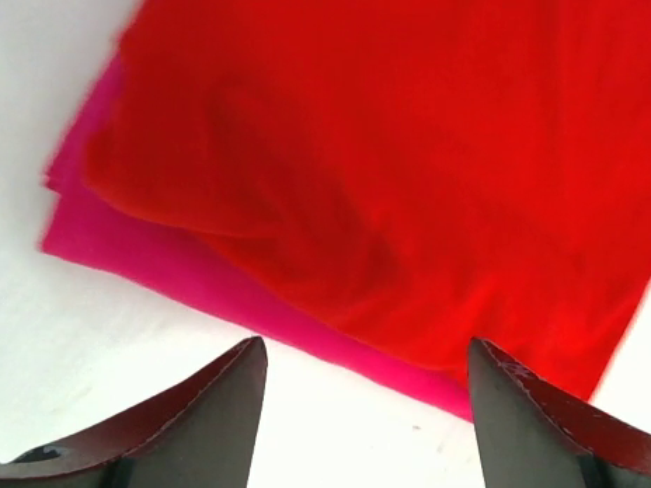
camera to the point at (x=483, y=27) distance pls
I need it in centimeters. around 24.9 centimeters
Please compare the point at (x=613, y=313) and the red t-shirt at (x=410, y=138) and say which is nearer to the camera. the red t-shirt at (x=410, y=138)
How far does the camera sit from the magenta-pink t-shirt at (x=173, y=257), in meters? around 0.219 meters
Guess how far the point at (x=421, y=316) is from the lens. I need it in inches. around 9.7 inches
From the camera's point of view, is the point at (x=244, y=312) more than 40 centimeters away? no
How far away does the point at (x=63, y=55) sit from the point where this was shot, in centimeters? around 20.7 centimeters
